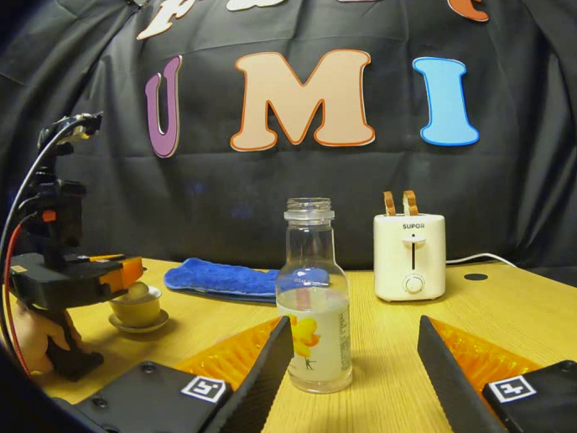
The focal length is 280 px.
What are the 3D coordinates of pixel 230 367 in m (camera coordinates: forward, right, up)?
(0.099, -0.030, -0.073)

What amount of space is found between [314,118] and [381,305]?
53.2 cm

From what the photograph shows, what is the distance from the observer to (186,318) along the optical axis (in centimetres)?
41.0

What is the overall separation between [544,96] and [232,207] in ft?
3.45

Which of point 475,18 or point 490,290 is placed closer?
point 490,290

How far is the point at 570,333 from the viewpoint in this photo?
16.8 centimetres

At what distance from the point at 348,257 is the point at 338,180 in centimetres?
23.0

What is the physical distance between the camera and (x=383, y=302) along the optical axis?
0.45m

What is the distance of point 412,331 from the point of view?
32.2cm

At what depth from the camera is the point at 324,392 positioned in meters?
0.21

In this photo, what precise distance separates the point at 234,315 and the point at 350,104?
615mm

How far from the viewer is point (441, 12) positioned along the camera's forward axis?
547 millimetres

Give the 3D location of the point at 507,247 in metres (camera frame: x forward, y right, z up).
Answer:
(0.569, 0.608, -0.110)

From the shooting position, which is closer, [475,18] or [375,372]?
[375,372]

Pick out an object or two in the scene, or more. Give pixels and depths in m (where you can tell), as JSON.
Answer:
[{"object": "white toaster", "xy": [412, 256], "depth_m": 0.415}, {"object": "clear water bottle", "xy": [316, 316]}, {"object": "teacup", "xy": [136, 310]}]

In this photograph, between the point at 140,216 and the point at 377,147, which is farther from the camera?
the point at 140,216

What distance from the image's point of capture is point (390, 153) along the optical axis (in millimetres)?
628

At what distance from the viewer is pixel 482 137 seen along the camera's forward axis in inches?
21.90
